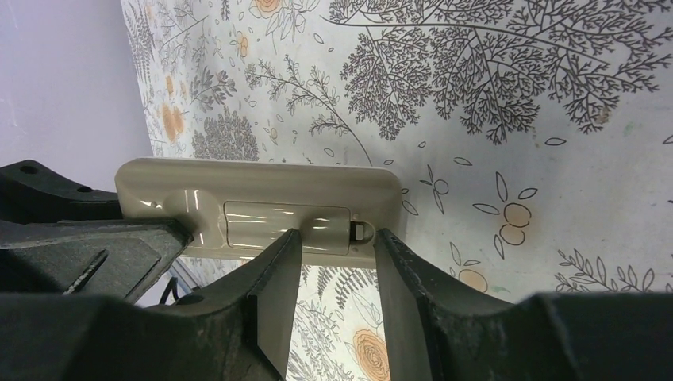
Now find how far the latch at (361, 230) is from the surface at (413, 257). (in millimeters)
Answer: roughly 48 millimeters
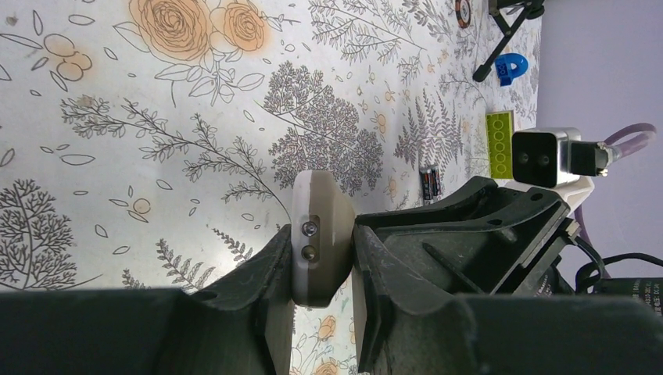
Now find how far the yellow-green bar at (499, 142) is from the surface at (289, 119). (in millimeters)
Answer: roughly 371 millimeters
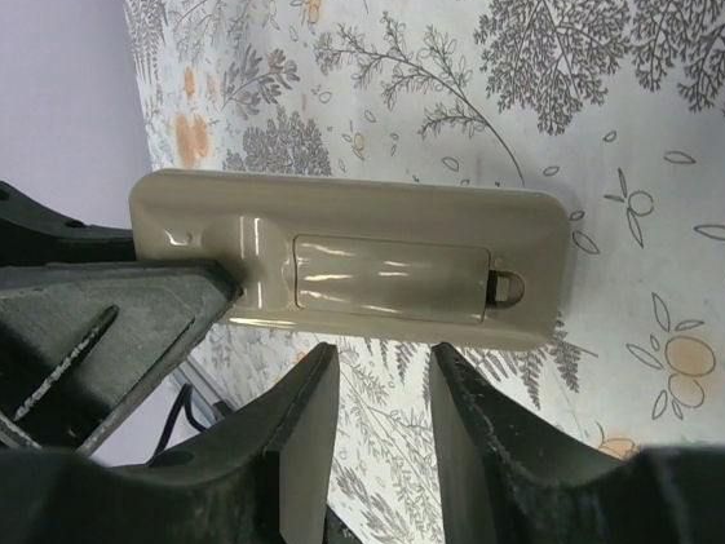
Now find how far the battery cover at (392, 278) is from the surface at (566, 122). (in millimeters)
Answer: roughly 66 millimeters
